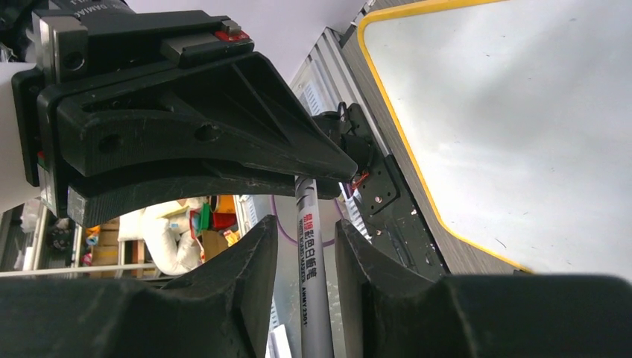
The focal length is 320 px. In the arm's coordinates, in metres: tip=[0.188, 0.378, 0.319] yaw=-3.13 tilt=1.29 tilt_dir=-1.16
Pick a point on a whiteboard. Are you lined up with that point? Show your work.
Whiteboard: pixel (503, 74)
Going straight down, the gripper lands at: (519, 235)
Gap right in the image ≈ 0.054 m, ignoring height (the point only appears left of the landing spot because of the viewpoint)
Gap up in the image ≈ 0.085 m
Image right, in the arm's axes = (cos(yaw), sin(yaw)) = (cos(-3.13), sin(-3.13)) = (-1.000, -0.012)
Image up, in the arm's axes = (-sin(yaw), cos(yaw)) = (0.012, -1.000)
Move = gap right · image right + gap up · image up = 0.054 · (-1.000, -0.012) + 0.085 · (0.012, -1.000) = (-0.053, -0.086) m
Goal = tip + move = (0.188, 0.378) + (-0.053, -0.086) = (0.135, 0.292) m
Distance to move = √((-0.053)² + (-0.086)²) = 0.101 m
Lined up (within 0.02 m)? 0.101 ≥ 0.02, so no
